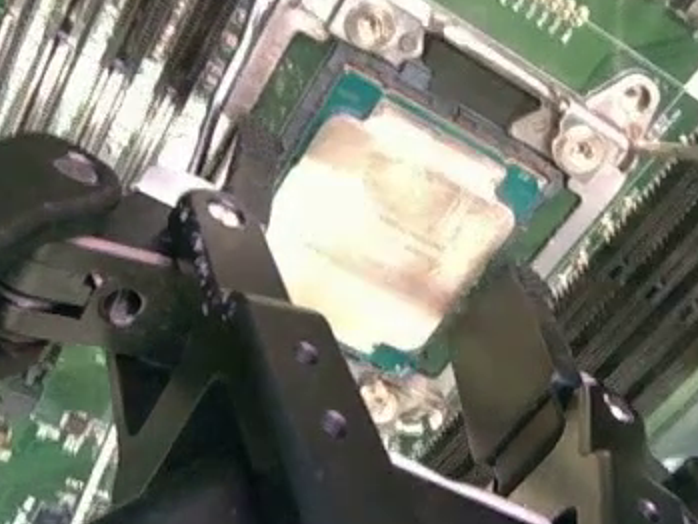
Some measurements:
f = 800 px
- From the camera, how far is pixel (337,71)?
- 14.1 centimetres or so.
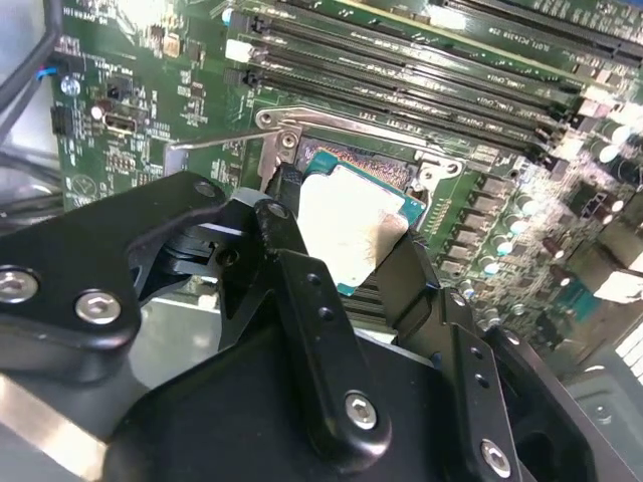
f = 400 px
- From the camera, how far is pixel (382,270)?
- 15.2 centimetres or so.
